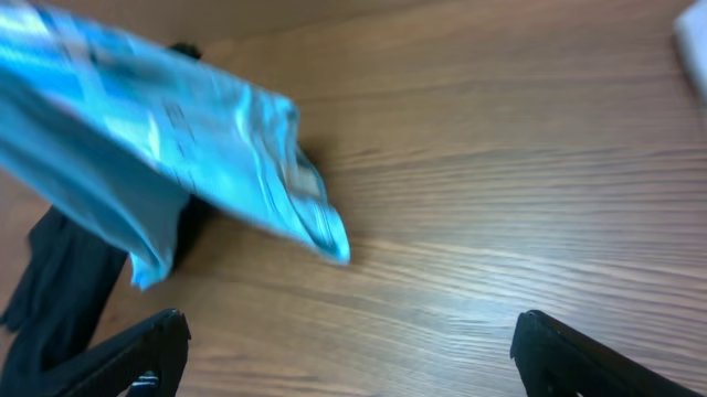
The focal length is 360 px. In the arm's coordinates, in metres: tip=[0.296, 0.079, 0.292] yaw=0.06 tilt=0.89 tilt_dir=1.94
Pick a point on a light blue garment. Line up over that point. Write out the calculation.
Light blue garment: at (204, 126)
Going straight down, the gripper lands at: (459, 343)
Offset right in the image ≈ -0.187 m
Offset up in the image ≈ 0.181 m
Image right, in the arm's axes = (cos(yaw), sin(yaw)) = (cos(0.06), sin(0.06)) = (0.998, 0.060)
Image up, in the arm's axes = (-sin(yaw), cos(yaw)) = (-0.060, 0.998)
Move = offset right · image right + offset up · image up = -0.187 · (0.998, 0.060) + 0.181 · (-0.060, 0.998) = (-0.197, 0.169) m
Goal = tip + move = (0.296, 0.079) + (-0.197, 0.169) = (0.099, 0.248) m
Length of the move = √((-0.197)² + 0.169²) = 0.260 m
Lined up already (within 0.02 m)? 0.260 ≥ 0.02, so no
